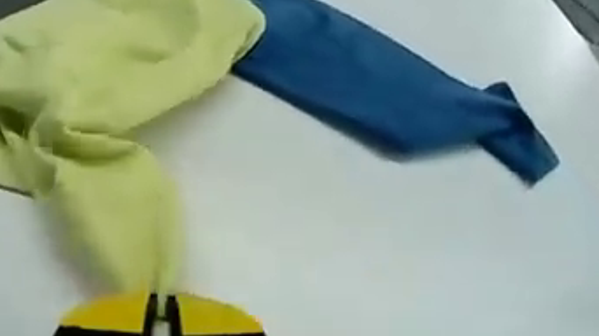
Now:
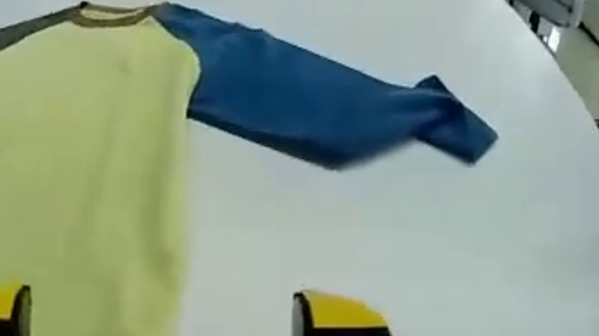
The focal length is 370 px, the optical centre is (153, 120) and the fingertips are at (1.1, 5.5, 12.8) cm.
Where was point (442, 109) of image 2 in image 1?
[509, 119]
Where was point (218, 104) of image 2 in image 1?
[278, 71]
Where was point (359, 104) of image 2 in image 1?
[425, 96]
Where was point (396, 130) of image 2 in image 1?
[461, 131]
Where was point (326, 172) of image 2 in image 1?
[385, 161]
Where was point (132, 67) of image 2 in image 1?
[186, 22]
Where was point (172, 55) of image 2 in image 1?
[232, 13]
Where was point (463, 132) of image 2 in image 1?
[528, 147]
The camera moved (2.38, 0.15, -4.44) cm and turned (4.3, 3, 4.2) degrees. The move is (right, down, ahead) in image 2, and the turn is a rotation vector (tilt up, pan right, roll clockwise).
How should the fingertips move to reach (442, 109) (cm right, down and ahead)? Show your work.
Match in image 1: (509, 119)
Lens distortion: too large to triangulate
Depth by eye: about 22.7 cm
Right of the camera: about 22.8 cm
Down from the camera: about -0.9 cm
From the fingertips = (right, down, depth) - fingertips = (22.8, -0.9, 22.7) - (1.1, 5.5, 12.8) = (21.7, -6.4, 9.9) cm
Would closing now pinch that exact spot? no
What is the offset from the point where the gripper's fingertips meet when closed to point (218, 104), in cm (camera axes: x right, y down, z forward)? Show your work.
Match in image 1: (278, 71)
Lens distortion: too large to triangulate
Depth by eye: about 28.7 cm
Right of the camera = (x - centre x) * depth / focal length = (218 - 153) * 28.7 / 370 = 5.0 cm
Down from the camera = (y - centre y) * depth / focal length = (104 - 120) * 28.7 / 370 = -1.2 cm
From the fingertips = (right, down, depth) - fingertips = (5.0, -1.2, 28.7) - (1.1, 5.5, 12.8) = (3.9, -6.7, 15.9) cm
Would closing now pinch that exact spot? no
